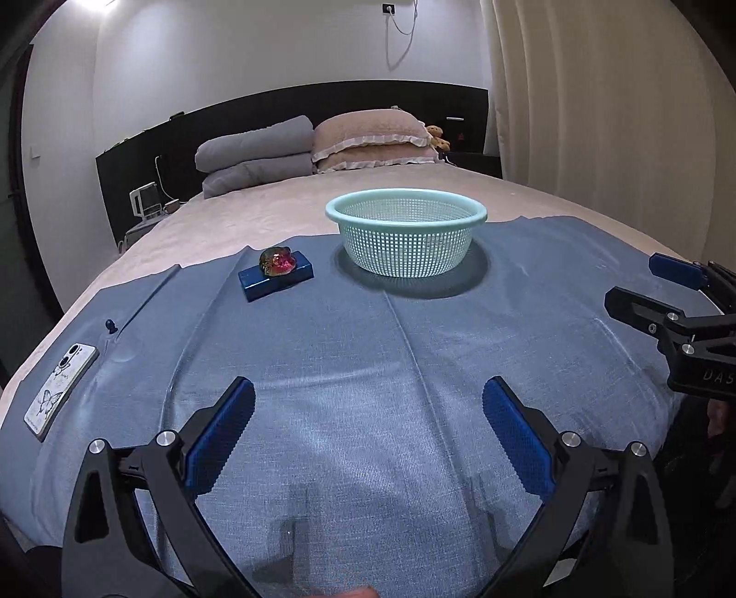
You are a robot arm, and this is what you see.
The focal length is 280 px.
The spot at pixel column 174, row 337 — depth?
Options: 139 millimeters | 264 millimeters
264 millimeters

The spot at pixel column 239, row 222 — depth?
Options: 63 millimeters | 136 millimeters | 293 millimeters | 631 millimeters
631 millimeters

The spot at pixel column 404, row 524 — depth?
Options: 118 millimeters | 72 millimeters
118 millimeters

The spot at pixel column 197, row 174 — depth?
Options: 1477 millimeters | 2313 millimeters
1477 millimeters

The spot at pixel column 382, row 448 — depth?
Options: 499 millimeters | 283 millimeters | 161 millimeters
161 millimeters

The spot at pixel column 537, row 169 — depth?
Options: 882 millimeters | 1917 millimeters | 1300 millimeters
1300 millimeters

